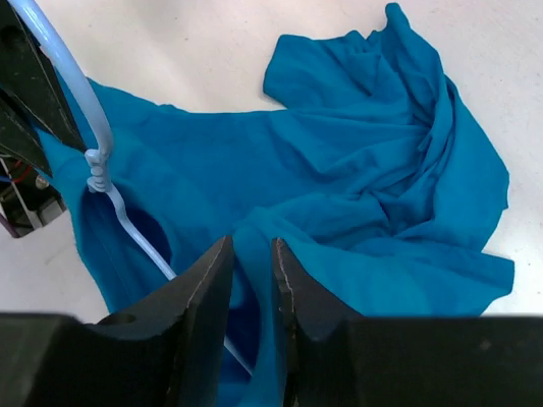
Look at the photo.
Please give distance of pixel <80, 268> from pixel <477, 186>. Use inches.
roughly 15.6 inches

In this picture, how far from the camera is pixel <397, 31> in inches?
I'd estimate 14.6 inches.

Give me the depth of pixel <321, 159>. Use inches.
It's roughly 14.0 inches from the lens.

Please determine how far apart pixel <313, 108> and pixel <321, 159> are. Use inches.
Close to 2.3 inches.

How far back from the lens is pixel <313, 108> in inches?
The depth is 15.0 inches.

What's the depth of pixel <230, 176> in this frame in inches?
Somewhere near 14.9 inches.

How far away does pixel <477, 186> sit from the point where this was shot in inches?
I'd estimate 12.5 inches.

